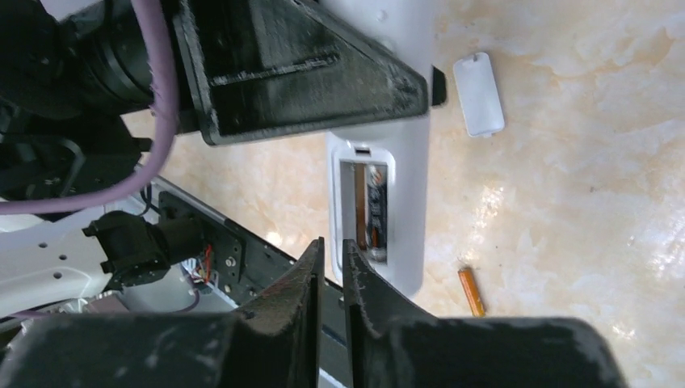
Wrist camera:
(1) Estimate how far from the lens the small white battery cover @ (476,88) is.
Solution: 26.7 centimeters
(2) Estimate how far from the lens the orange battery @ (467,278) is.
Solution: 30.1 centimeters
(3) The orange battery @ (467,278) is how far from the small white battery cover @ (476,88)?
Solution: 15.7 centimeters
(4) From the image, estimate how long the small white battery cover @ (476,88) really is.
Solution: 6.3 centimeters
